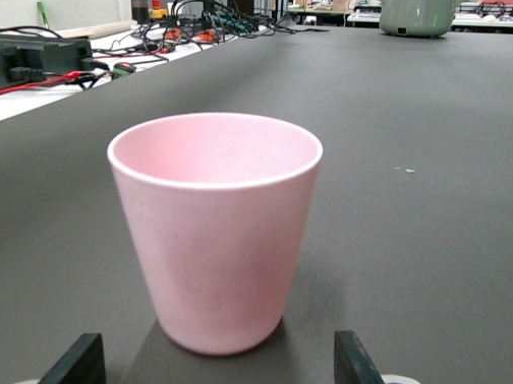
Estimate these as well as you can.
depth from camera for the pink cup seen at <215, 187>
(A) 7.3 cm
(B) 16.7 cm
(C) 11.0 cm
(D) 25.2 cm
C
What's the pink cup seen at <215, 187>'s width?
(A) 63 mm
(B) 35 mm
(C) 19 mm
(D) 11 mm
A
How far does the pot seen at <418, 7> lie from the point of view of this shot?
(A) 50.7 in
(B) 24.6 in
A
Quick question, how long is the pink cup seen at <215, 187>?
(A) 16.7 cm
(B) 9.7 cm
B
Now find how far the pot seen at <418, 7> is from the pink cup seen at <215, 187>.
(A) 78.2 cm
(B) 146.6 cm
B
